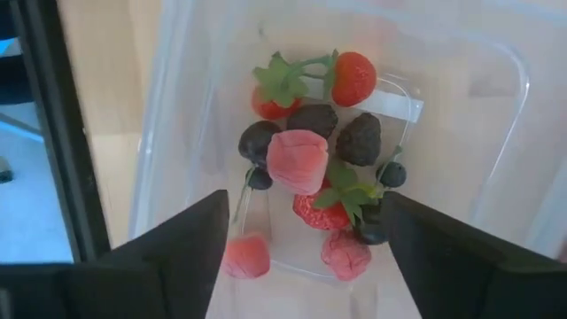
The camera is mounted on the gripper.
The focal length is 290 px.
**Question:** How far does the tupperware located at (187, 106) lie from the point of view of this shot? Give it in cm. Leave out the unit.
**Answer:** 17.2

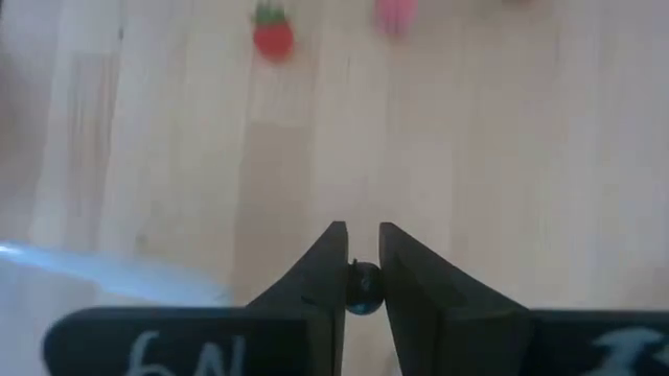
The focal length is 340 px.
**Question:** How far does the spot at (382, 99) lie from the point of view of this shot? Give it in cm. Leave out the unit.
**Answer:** 22.6

